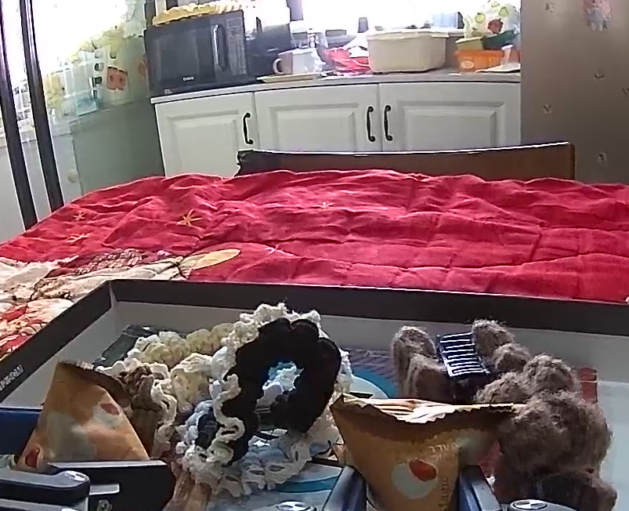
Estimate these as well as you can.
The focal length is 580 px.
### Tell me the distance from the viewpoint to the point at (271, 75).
The distance from the camera to the point at (271, 75) is 2.032 m.

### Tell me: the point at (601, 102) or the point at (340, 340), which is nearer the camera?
From the camera's viewpoint, the closer of the point at (601, 102) and the point at (340, 340) is the point at (340, 340).

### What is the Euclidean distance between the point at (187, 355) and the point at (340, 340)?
Between the point at (187, 355) and the point at (340, 340), the distance is 0.076 m.

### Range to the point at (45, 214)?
The camera is separated from the point at (45, 214) by 1.900 m.

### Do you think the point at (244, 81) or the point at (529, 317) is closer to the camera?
Comparing how far the point at (244, 81) and the point at (529, 317) are from the camera, the nearer is the point at (529, 317).

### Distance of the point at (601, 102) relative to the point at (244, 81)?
A straight line from the point at (244, 81) to the point at (601, 102) would be 1.210 m long.

